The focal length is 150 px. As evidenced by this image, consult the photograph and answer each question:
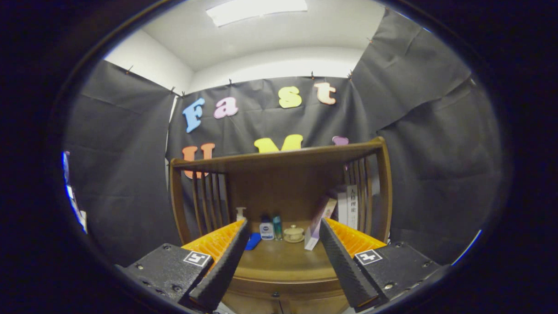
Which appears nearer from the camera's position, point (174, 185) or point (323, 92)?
point (174, 185)

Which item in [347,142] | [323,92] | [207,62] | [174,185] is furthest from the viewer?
[207,62]

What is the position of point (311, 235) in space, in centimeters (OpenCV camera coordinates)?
(11.1, 31.4, 43.7)

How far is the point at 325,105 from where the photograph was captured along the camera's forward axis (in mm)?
1083

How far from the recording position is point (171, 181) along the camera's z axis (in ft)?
1.13

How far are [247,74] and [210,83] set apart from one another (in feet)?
1.87

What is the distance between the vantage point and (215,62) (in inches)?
70.05

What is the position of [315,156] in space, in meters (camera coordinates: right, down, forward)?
(0.082, -0.003, 0.325)

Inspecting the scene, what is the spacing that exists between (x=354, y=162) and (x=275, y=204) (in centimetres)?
38.4

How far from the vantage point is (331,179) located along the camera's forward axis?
1.938 ft

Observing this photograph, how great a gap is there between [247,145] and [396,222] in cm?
120.4

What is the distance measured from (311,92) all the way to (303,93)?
7.1 centimetres

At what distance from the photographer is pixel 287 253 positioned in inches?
16.58

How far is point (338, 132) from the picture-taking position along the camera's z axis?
1.02m

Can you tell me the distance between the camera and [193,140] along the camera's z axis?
1.08m

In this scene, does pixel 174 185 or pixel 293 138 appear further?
pixel 293 138

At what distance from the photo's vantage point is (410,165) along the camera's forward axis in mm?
580

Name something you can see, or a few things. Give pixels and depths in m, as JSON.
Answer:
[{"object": "pale lidded ceramic dish", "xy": [294, 233], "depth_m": 0.507}, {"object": "brown wooden countertop", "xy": [285, 262], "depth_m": 0.355}, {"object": "dark cap", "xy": [266, 219], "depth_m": 0.579}]
